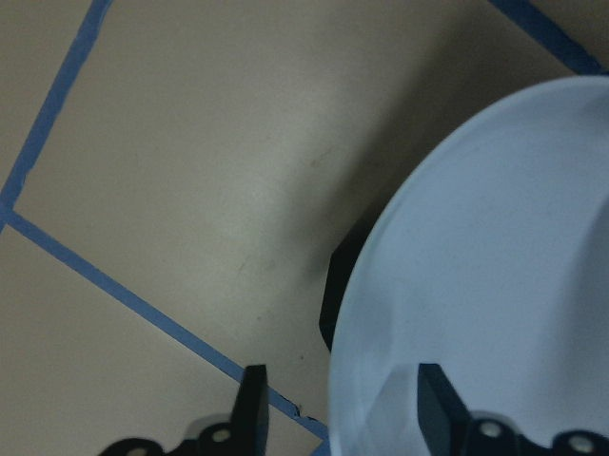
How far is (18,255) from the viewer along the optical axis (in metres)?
0.251

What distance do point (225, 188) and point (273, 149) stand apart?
1.29 inches

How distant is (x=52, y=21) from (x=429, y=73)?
0.181 m

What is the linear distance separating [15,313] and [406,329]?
23.0 centimetres

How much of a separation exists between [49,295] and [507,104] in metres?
0.256

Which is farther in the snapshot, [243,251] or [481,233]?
[243,251]

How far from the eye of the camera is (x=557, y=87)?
14.1 cm

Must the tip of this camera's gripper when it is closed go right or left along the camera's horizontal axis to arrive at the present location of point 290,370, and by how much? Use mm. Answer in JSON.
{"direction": "left", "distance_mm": 22}

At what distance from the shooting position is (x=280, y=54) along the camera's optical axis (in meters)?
0.205

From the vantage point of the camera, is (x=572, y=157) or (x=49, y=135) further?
(x=49, y=135)

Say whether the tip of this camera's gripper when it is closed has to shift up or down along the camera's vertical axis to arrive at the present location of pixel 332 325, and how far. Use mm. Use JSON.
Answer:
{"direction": "up", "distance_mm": 20}

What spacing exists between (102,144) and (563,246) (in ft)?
0.727

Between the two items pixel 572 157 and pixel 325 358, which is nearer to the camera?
pixel 572 157

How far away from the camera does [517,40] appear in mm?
193

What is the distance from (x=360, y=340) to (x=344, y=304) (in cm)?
1.9

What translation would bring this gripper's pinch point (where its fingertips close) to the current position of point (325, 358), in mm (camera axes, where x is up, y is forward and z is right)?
(-16, 89, -2)

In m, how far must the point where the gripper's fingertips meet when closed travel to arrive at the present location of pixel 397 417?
0.043

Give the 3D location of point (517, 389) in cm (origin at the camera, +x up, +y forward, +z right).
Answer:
(-7.0, 19.3, 9.2)

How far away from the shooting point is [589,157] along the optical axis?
0.562 feet

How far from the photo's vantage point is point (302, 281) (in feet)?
0.778

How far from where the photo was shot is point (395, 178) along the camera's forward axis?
21.6 centimetres

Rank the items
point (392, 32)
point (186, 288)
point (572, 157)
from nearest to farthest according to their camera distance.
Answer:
point (572, 157) → point (392, 32) → point (186, 288)

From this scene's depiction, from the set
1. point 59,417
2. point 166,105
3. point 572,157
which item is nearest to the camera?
point 572,157

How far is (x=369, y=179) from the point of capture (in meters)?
0.217

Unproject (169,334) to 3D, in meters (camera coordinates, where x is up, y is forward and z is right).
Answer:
(-0.061, 0.255, -0.079)

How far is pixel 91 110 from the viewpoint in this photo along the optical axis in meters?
0.223

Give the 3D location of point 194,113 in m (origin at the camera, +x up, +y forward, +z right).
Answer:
(0.057, 0.217, -0.055)
